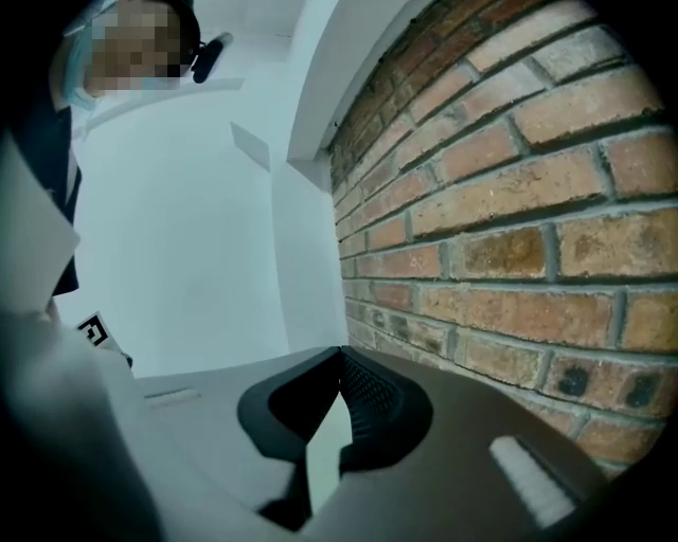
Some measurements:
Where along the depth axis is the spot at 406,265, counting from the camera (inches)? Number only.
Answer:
9.8
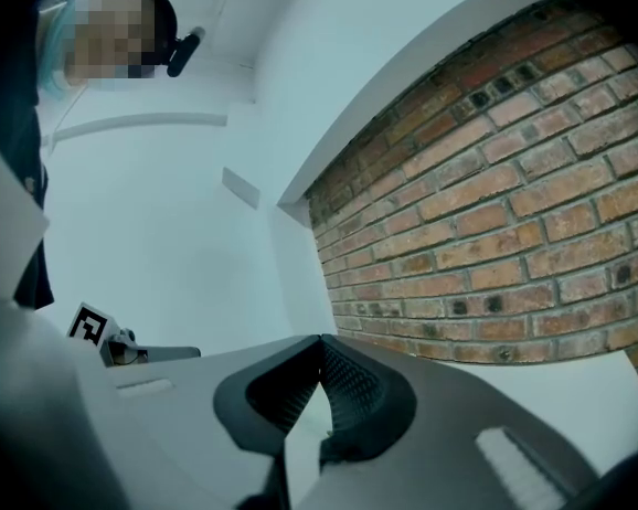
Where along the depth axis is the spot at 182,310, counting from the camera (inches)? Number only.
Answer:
21.7
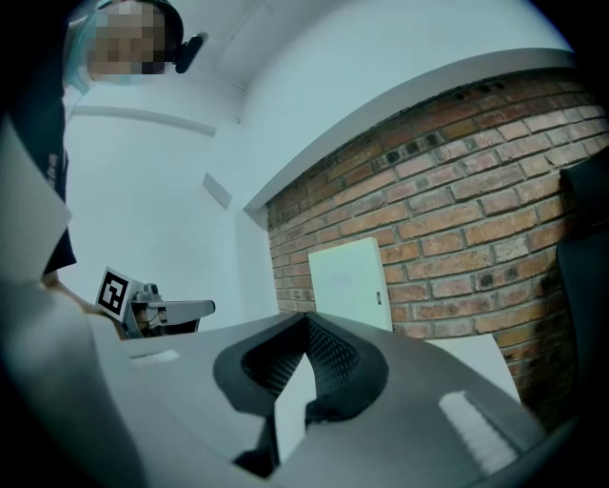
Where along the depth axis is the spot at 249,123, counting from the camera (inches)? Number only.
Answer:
31.6
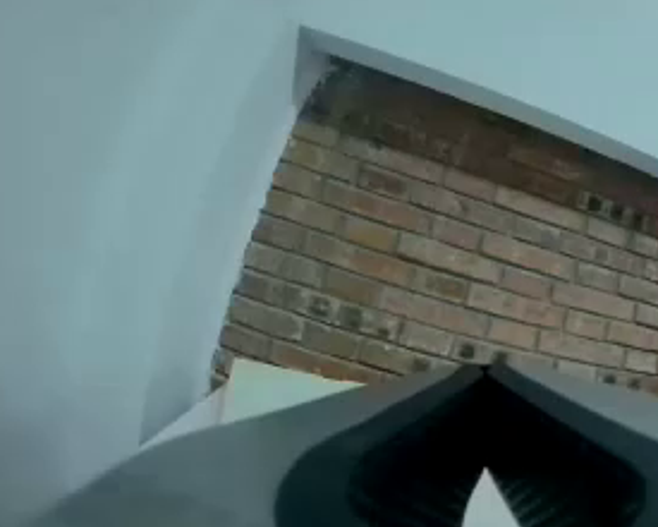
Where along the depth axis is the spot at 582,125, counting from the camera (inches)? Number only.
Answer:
21.7
